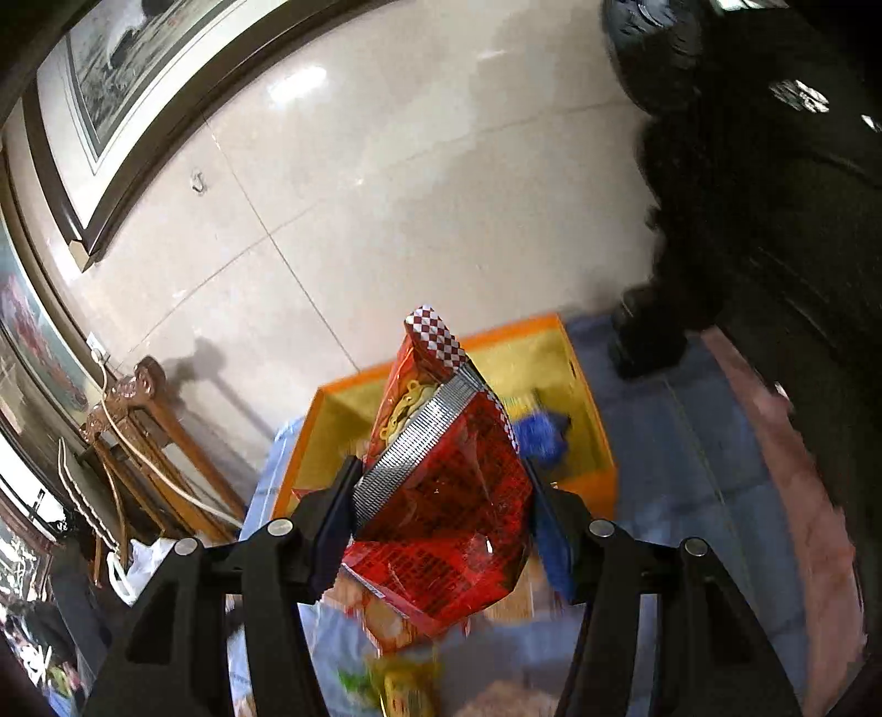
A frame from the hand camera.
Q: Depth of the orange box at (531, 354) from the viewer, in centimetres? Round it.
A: 40
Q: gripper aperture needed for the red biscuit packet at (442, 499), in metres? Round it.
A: 0.05
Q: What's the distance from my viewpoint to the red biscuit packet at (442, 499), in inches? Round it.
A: 4
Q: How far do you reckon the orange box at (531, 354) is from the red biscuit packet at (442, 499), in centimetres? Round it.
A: 32
